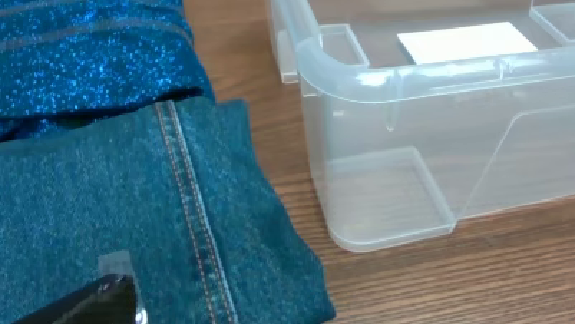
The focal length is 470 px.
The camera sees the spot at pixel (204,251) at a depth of 8.0 in.
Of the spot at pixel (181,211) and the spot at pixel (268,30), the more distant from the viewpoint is the spot at pixel (268,30).
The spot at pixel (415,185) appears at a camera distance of 9.1 in.
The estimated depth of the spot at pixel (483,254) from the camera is 10.2 in.
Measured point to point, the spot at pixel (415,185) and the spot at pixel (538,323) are 3.8 in apart.
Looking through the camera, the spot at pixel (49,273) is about 7.9 in away.
